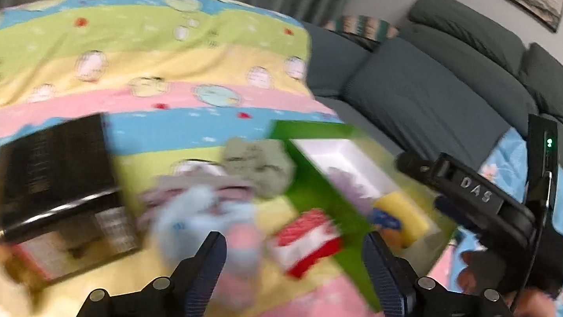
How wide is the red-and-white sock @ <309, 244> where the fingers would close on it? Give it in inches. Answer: That'd be about 1.9 inches.
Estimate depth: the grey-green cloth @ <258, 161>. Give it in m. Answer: 0.294 metres.
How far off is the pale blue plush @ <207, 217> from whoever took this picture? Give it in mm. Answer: About 184 millimetres from the camera.
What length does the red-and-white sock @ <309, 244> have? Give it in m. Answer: Somewhere around 0.070 metres.
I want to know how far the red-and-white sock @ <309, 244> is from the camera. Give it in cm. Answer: 23.4 centimetres.
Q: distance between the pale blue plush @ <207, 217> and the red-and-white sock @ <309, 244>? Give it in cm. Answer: The distance is about 10.5 centimetres.
